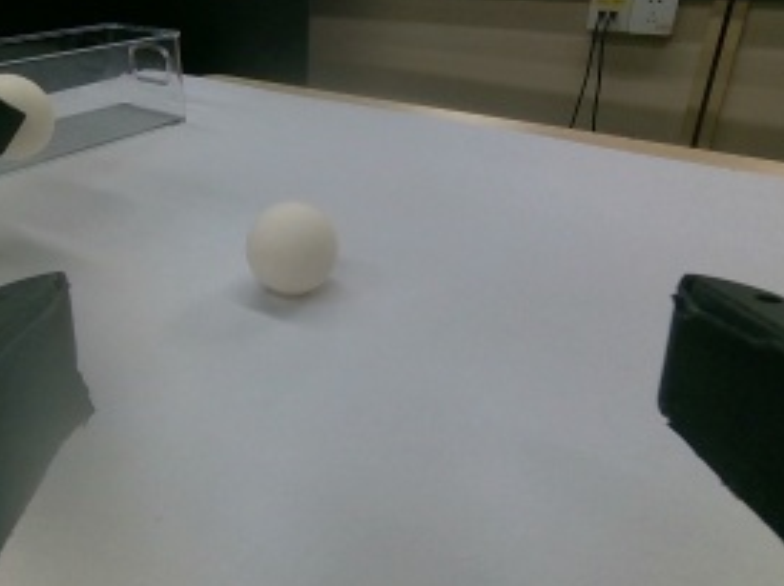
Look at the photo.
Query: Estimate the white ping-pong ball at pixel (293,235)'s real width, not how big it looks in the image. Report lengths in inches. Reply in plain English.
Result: The real width of the white ping-pong ball at pixel (293,235) is roughly 1.4 inches.
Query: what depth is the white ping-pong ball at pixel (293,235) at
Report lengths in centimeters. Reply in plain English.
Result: Seen from the camera, the white ping-pong ball at pixel (293,235) lies at a depth of 25.2 centimeters.
